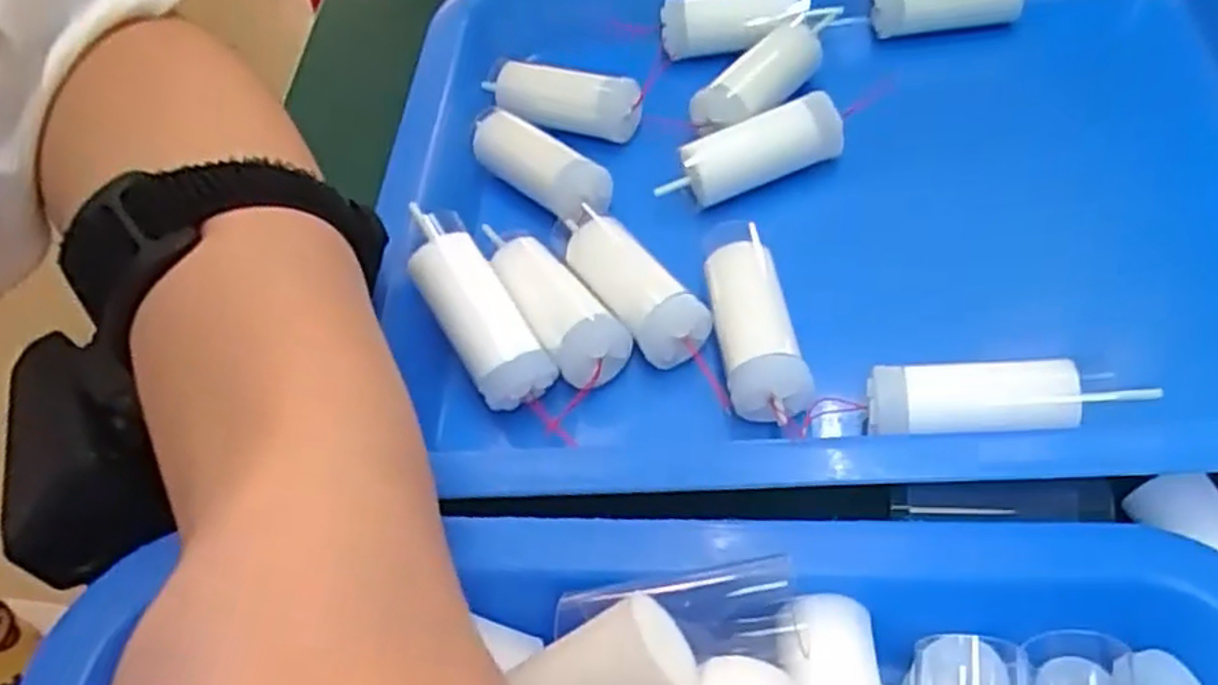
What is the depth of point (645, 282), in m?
0.232
